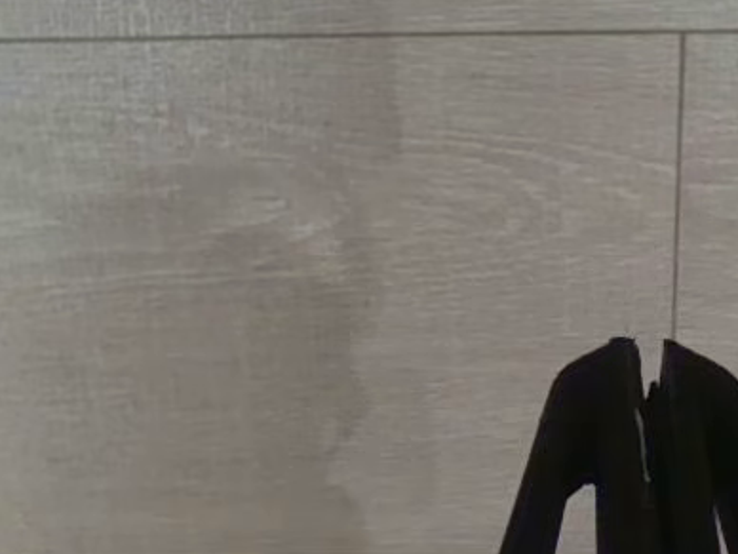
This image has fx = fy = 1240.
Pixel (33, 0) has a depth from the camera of forty-four centimetres.
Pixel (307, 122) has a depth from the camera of forty-four centimetres.
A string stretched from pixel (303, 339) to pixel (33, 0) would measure fourteen centimetres.
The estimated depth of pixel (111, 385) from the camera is forty-seven centimetres.
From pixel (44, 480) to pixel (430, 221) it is eighteen centimetres.
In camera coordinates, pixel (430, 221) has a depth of forty-four centimetres.
